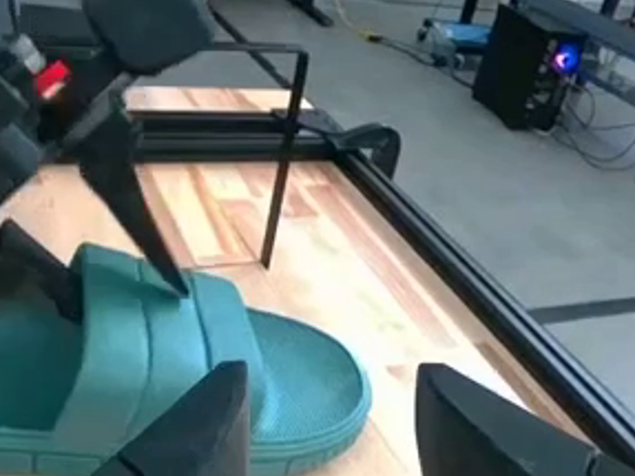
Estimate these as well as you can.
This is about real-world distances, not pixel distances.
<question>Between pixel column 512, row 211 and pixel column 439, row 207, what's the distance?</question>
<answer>1.0 ft</answer>
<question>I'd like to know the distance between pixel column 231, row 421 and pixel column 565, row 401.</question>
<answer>1.3 ft</answer>
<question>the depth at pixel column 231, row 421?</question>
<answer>0.3 ft</answer>
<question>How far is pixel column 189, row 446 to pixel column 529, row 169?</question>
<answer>10.6 ft</answer>
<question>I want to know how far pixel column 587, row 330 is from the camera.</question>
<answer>7.2 ft</answer>
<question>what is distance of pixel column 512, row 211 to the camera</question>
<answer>9.1 ft</answer>
